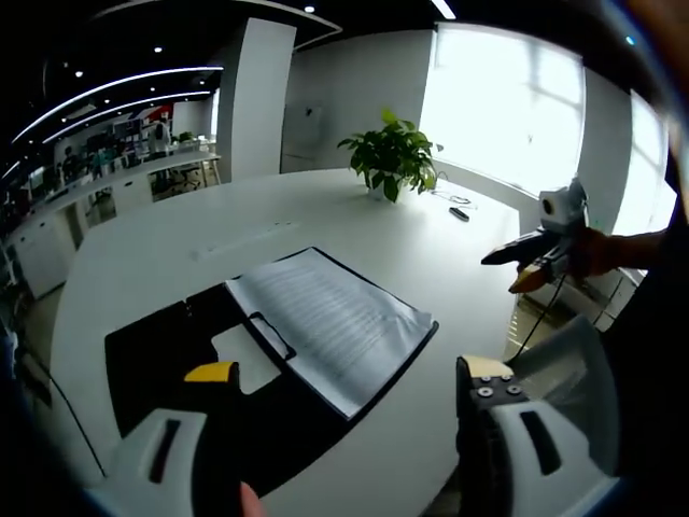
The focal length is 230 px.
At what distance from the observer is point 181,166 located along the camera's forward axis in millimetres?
2920

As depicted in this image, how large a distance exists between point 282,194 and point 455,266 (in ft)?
2.183

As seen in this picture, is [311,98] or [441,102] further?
[311,98]

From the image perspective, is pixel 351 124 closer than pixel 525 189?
No

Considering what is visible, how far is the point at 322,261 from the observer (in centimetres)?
46.3

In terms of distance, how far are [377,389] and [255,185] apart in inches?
37.28

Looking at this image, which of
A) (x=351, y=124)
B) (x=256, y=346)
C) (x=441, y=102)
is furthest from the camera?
(x=351, y=124)

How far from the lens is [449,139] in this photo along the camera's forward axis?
79.99 inches

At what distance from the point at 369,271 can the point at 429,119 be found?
2.419 metres

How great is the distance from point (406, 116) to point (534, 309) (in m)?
2.503

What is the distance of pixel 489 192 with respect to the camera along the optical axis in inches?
74.73

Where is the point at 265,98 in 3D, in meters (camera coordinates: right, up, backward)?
(-1.018, 1.981, -2.164)

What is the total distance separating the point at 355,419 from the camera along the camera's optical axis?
0.681ft

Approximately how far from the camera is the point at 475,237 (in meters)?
0.710

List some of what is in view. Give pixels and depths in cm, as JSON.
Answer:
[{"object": "folder", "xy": [163, 345], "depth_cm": 23.0}]

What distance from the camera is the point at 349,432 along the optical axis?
19.4 cm

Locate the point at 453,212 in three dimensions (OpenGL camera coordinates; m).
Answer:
(0.466, 0.202, -0.908)

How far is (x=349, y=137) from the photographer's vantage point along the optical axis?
2.737 m
